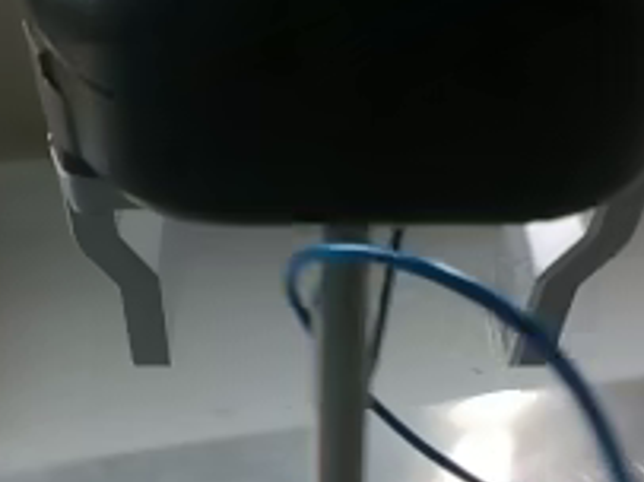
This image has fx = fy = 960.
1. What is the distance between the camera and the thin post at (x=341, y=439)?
198 mm, roughly.
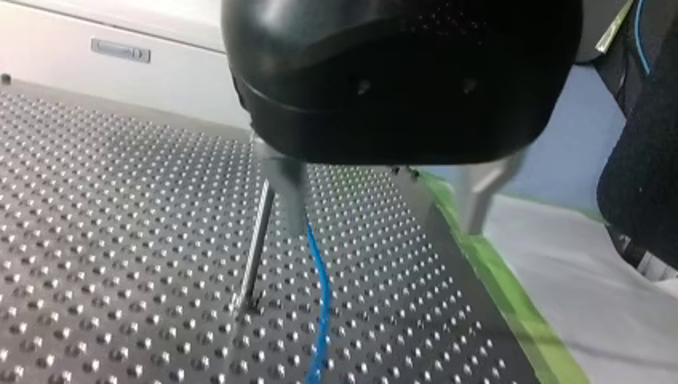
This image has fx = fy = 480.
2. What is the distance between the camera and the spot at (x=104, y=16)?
1008 mm, roughly.
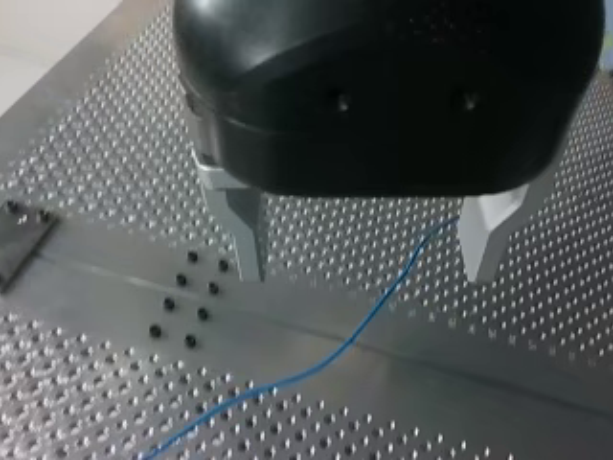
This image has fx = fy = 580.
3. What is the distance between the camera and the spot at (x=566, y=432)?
494 mm, roughly.
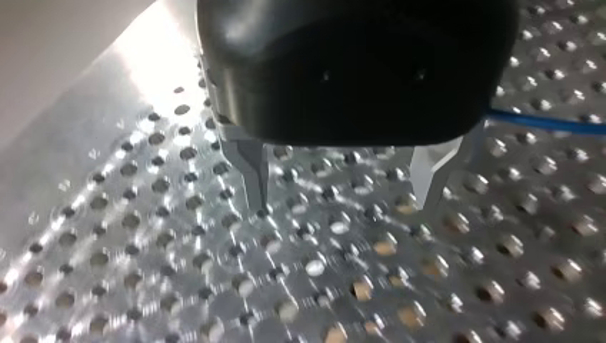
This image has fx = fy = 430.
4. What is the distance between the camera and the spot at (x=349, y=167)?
189 mm, roughly.
